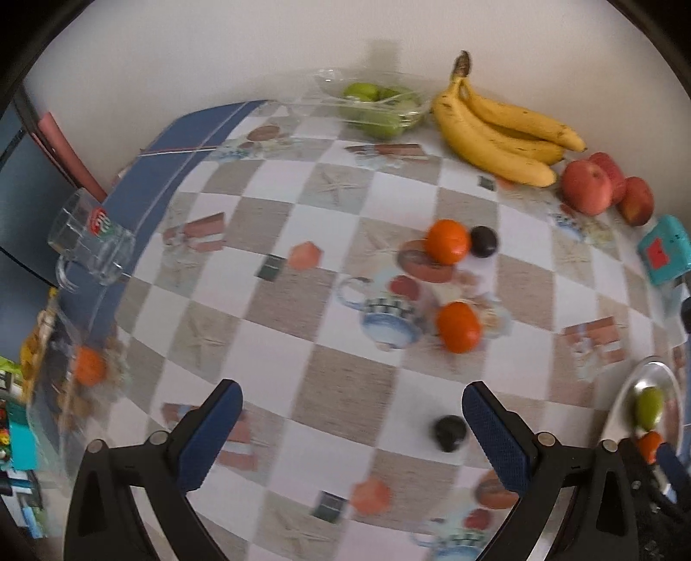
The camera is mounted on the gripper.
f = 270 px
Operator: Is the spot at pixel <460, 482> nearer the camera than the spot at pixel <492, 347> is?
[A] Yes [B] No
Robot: A
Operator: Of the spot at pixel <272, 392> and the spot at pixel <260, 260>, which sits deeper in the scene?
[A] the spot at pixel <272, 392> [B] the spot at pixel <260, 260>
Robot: B
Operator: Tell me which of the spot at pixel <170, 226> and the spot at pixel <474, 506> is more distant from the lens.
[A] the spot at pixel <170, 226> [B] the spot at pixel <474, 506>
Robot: A
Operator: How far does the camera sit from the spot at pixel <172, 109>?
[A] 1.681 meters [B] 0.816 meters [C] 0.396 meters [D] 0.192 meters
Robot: C
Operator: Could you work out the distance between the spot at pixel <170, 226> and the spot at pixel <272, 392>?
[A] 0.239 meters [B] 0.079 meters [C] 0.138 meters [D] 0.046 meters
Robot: A
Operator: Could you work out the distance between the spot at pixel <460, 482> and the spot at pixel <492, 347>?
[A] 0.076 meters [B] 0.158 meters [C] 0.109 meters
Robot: C
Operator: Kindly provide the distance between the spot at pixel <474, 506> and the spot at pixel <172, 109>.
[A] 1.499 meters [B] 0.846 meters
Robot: B
